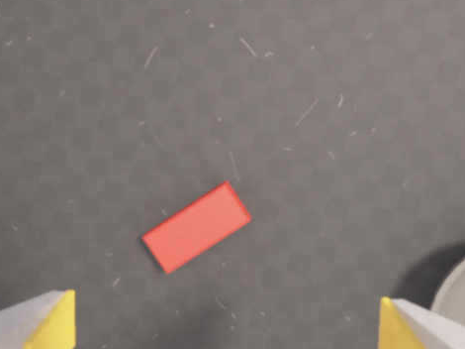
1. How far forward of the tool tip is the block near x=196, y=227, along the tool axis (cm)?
Looks like 9.5 cm.
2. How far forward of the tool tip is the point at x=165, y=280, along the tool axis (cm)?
Looks like 10.6 cm.
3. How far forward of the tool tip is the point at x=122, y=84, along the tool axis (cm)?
Looks like 10.8 cm.
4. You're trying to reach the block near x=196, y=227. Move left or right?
Pretty sure it's left.
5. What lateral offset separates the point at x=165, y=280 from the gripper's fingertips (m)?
That's 0.032 m to the left.
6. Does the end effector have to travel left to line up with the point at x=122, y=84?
Yes
